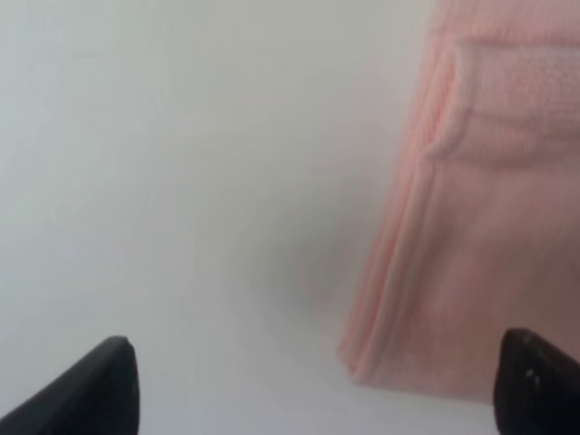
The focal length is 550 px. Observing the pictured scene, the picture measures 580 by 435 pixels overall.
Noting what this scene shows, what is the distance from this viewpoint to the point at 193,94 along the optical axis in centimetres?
15.8

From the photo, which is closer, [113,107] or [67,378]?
[67,378]

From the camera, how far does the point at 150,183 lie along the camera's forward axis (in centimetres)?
16.5

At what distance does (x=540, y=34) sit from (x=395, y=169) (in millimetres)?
53

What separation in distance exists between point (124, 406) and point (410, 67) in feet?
0.374

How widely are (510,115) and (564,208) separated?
0.035 metres

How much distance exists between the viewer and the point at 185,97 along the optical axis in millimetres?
158

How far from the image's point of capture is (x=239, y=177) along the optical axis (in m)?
0.166

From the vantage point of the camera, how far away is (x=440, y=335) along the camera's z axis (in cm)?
18.0

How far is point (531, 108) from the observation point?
154 mm

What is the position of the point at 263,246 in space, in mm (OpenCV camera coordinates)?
(-8, 10, 173)

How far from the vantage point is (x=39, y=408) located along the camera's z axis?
0.081m

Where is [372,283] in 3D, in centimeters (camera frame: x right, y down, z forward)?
(2.7, 2.2, 17.6)

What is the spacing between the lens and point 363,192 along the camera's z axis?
0.168 meters

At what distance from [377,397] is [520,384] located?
0.099 meters

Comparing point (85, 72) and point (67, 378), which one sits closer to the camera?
point (67, 378)

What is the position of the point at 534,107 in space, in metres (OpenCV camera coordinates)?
(0.068, -0.030, 0.154)

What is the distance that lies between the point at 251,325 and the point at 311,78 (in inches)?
3.22

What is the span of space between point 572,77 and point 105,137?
0.131 m

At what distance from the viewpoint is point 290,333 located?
18.4 cm
